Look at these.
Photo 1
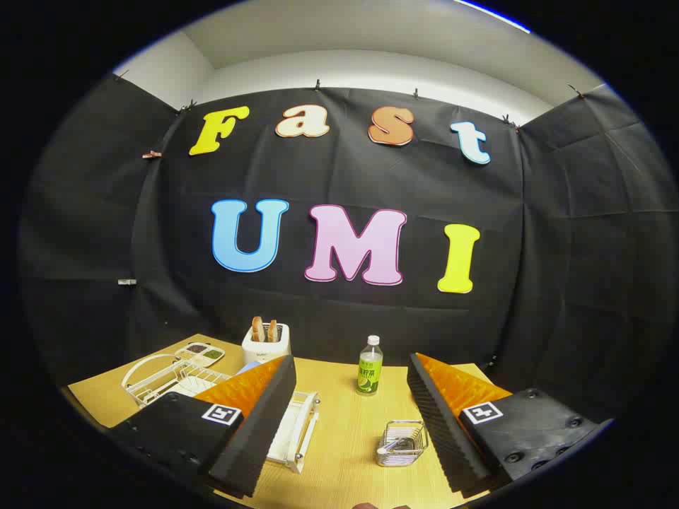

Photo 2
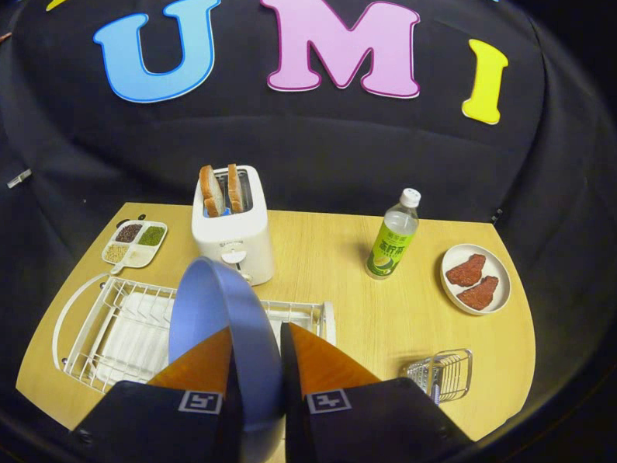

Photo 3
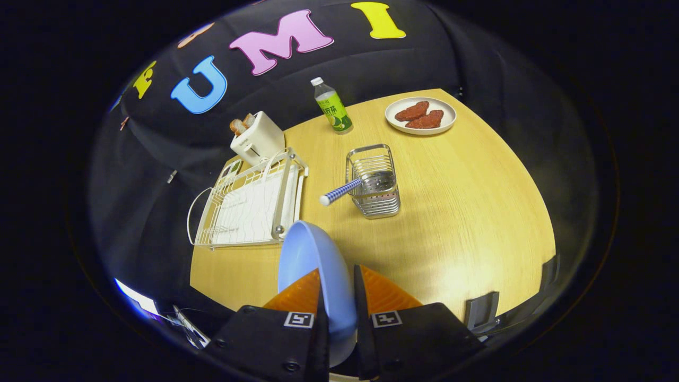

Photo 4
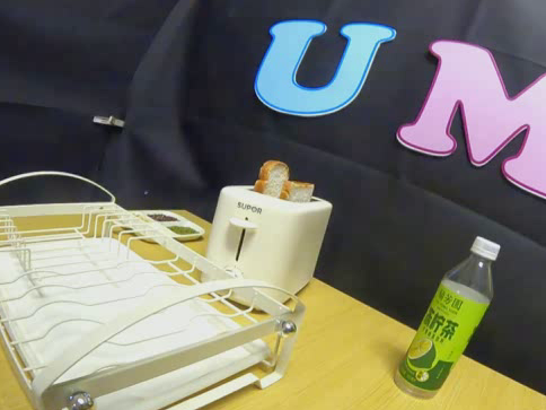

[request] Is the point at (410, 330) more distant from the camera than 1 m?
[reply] no
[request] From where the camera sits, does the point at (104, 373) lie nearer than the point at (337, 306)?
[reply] yes
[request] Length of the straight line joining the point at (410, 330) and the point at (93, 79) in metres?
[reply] 1.092
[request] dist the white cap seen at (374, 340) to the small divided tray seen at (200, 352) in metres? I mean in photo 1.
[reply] 0.591
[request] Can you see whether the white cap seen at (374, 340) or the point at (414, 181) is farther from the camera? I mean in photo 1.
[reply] point at (414, 181)
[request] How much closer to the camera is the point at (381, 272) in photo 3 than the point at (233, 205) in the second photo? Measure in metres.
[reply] 0.136
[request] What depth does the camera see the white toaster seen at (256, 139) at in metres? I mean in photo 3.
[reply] 0.444
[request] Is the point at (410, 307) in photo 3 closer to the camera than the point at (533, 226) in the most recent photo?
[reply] yes
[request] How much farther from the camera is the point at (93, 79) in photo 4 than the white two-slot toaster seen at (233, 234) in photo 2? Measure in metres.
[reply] 0.591
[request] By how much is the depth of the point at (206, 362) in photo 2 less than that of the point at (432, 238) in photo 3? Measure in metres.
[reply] 0.157
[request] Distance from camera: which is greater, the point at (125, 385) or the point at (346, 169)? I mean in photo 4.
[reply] point at (346, 169)
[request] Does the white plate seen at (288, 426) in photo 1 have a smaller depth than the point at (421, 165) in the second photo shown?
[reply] yes
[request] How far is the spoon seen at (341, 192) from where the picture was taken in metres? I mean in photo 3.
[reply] 0.214
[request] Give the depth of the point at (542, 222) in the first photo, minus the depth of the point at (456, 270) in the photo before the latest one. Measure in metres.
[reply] 0.519
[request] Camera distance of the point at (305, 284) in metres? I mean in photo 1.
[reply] 0.809
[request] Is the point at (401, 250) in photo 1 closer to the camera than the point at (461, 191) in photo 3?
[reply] no
